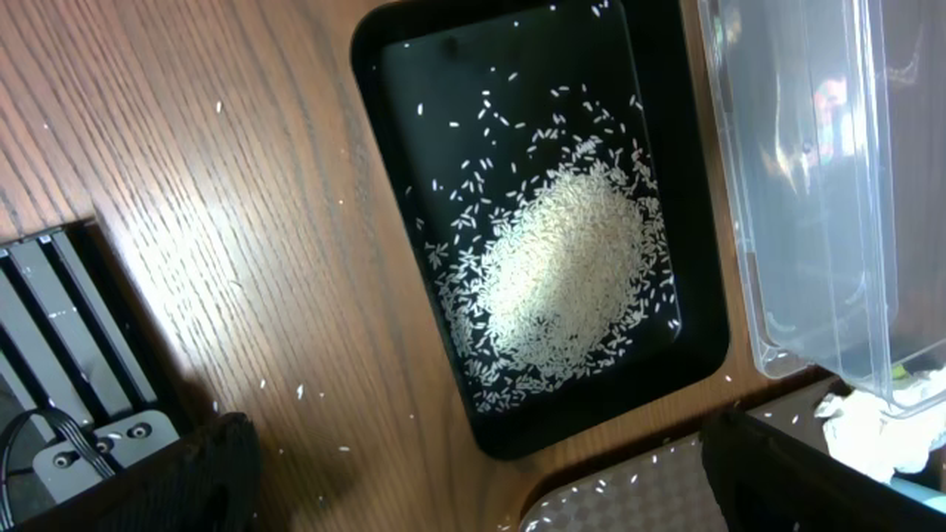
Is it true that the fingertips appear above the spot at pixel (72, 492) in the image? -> Yes.
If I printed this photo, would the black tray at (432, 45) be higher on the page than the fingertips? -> Yes.
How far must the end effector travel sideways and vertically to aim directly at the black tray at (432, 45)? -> The move is 2.6 centimeters to the left and 6.6 centimeters up.
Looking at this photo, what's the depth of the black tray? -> 27.8 centimeters from the camera.
